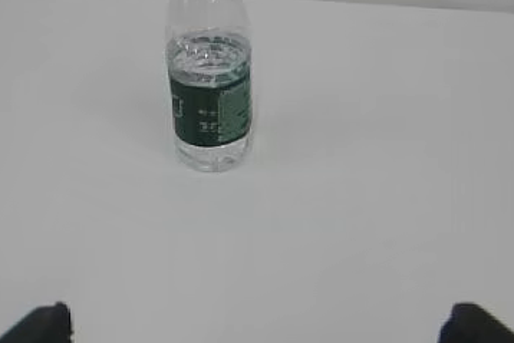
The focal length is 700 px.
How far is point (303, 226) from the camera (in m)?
0.499
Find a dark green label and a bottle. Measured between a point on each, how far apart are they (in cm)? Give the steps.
Dark green label: at (208, 106), depth ≈ 49.3 cm
Bottle: at (208, 56), depth ≈ 47.5 cm
Difference in the image plane ≈ 3.2 cm
Depth difference = 49.3 - 47.5 = 1.8 cm
Total distance = √(difference in the image plane² + depth difference²) = √(3.2² + 1.8²) = 3.7 cm
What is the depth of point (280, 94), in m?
0.614
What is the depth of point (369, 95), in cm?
61.4
